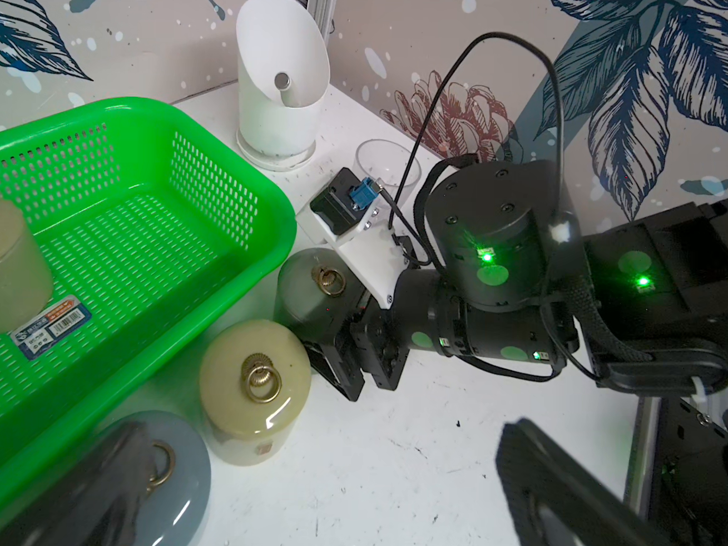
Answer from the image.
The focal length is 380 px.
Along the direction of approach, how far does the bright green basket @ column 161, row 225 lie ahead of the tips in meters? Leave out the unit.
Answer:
0.323
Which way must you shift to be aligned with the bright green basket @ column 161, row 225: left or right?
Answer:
left
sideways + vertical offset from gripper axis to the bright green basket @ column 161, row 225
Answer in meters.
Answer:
0.191 to the left, then 0.111 down
